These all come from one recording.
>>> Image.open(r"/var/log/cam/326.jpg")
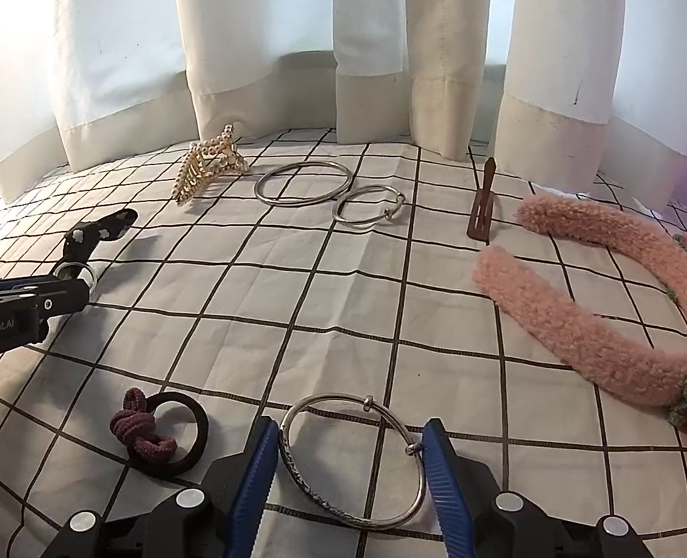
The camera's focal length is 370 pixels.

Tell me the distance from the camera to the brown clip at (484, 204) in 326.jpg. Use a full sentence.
Seen from the camera, the brown clip at (484, 204) in 326.jpg lies at a depth of 219 millimeters.
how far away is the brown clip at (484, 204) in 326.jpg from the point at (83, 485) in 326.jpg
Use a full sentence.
The brown clip at (484, 204) in 326.jpg lies at a distance from the point at (83, 485) in 326.jpg of about 256 millimeters.
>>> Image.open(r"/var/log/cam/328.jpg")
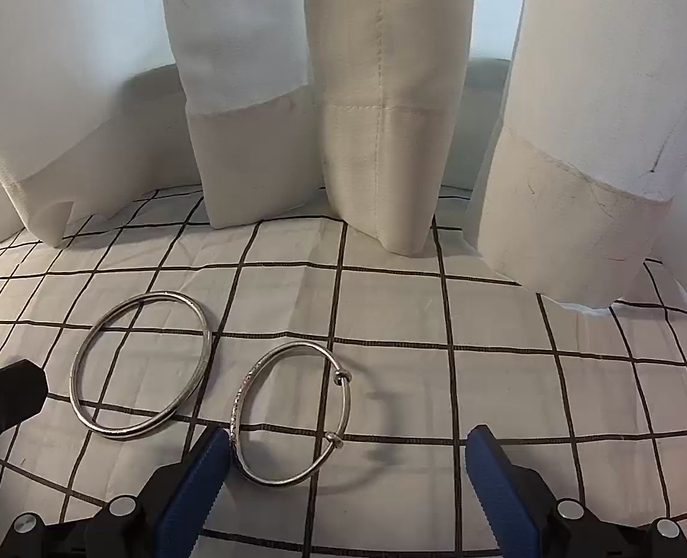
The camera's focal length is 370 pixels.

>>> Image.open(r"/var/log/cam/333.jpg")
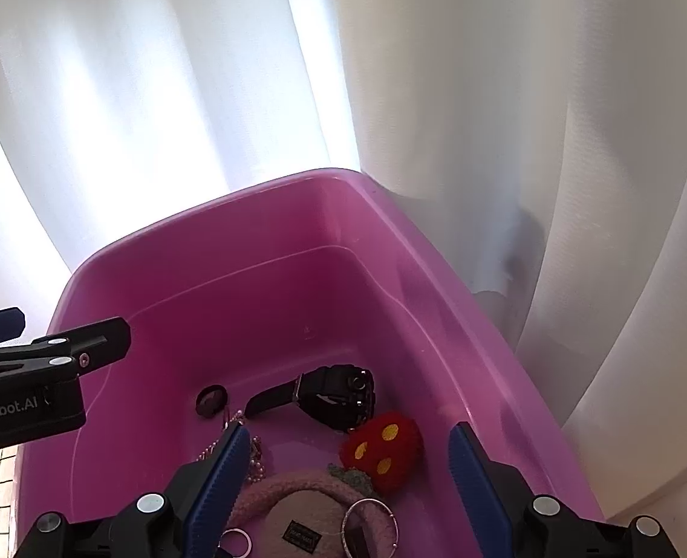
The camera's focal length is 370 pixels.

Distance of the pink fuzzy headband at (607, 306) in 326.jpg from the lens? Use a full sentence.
From the look of it, the pink fuzzy headband at (607, 306) in 326.jpg is 168 millimeters from the camera.
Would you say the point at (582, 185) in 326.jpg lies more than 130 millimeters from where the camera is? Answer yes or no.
Yes.
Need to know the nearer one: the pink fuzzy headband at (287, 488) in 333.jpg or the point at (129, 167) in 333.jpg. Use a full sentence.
For the pink fuzzy headband at (287, 488) in 333.jpg versus the point at (129, 167) in 333.jpg, closer to the camera is the pink fuzzy headband at (287, 488) in 333.jpg.
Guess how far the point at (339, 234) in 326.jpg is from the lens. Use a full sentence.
The distance between the lens and the point at (339, 234) in 326.jpg is 214 millimeters.
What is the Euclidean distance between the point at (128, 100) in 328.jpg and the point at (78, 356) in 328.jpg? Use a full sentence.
As the crow flies, the point at (128, 100) in 328.jpg to the point at (78, 356) in 328.jpg is 161 millimeters.
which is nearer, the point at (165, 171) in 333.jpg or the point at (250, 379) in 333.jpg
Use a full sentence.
When the point at (165, 171) in 333.jpg and the point at (250, 379) in 333.jpg are compared by distance to the camera, the closer is the point at (165, 171) in 333.jpg.
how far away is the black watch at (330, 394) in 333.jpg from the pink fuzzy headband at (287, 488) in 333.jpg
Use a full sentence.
Measured point to point, the pink fuzzy headband at (287, 488) in 333.jpg and the black watch at (330, 394) in 333.jpg are 81 millimeters apart.
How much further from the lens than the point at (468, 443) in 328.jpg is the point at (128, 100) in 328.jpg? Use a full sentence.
The depth of the point at (128, 100) in 328.jpg exceeds that of the point at (468, 443) in 328.jpg by 89 millimeters.
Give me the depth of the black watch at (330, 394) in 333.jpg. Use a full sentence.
The depth of the black watch at (330, 394) in 333.jpg is 273 millimeters.
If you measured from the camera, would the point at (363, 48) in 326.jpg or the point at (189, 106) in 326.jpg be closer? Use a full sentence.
Comparing the point at (363, 48) in 326.jpg with the point at (189, 106) in 326.jpg, the nearer to the camera is the point at (363, 48) in 326.jpg.
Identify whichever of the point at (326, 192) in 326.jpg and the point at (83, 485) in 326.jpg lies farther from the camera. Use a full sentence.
Comparing how far the point at (326, 192) in 326.jpg and the point at (83, 485) in 326.jpg are from the camera, the farther is the point at (326, 192) in 326.jpg.
